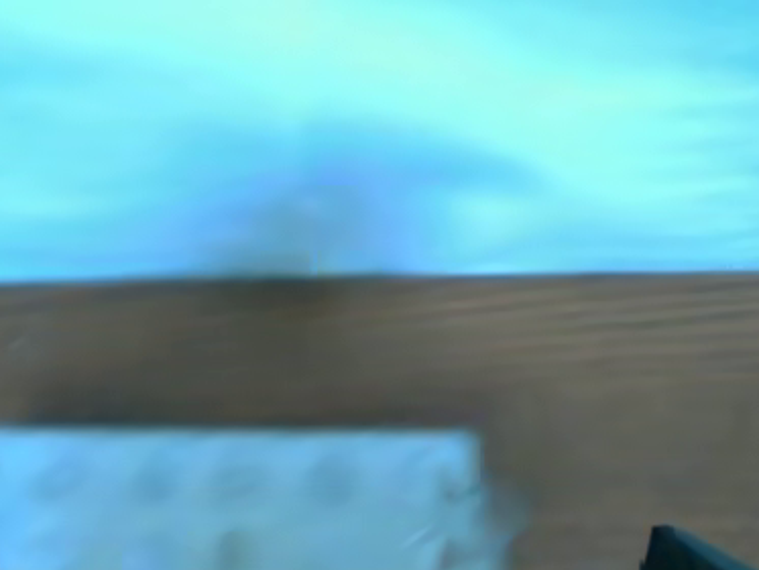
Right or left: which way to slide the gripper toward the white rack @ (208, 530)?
Left.

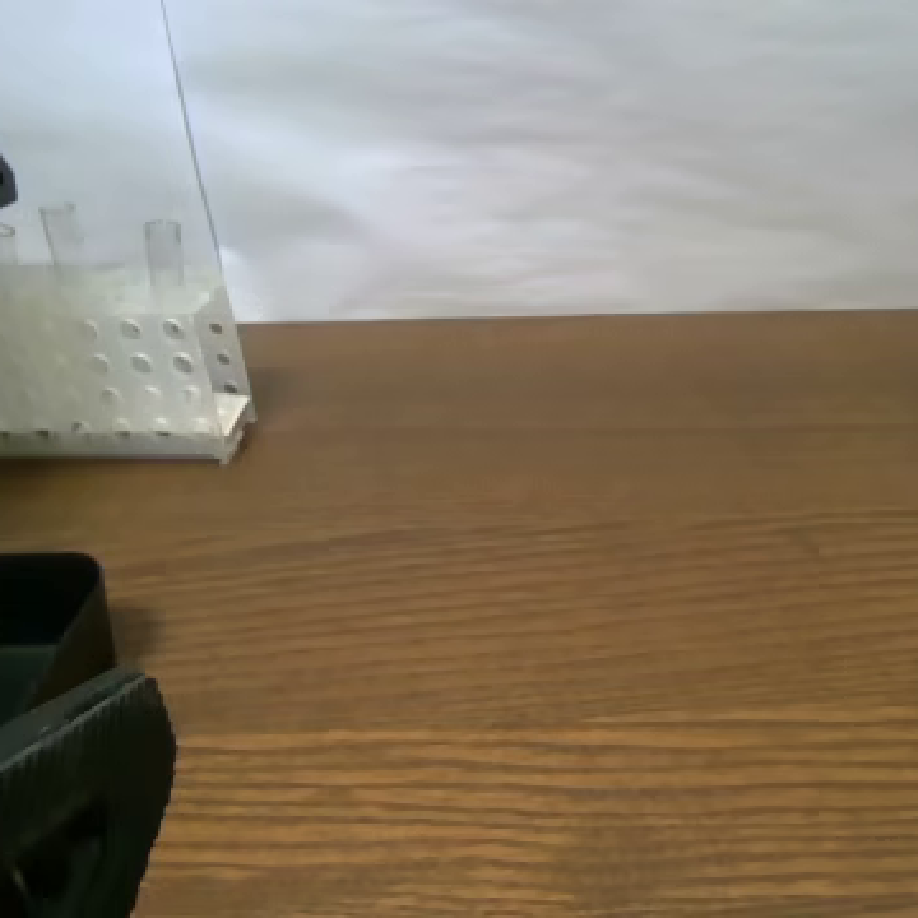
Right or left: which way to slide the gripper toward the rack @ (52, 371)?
Left.

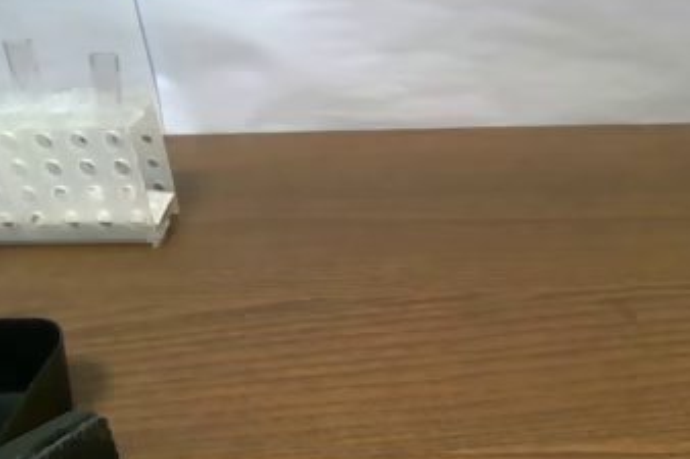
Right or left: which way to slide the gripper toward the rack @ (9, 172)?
Left.

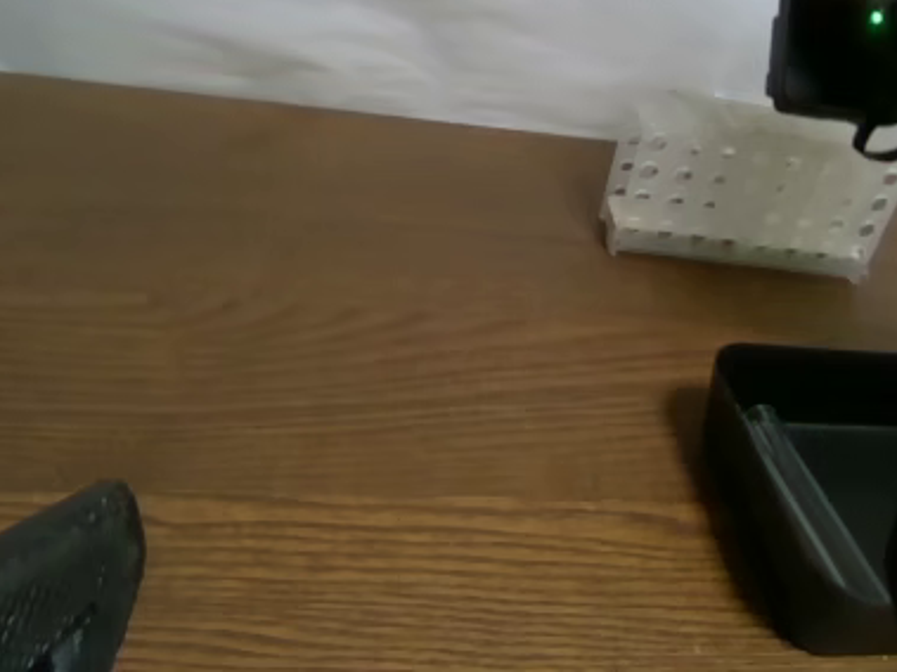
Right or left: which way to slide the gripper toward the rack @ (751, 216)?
Right.

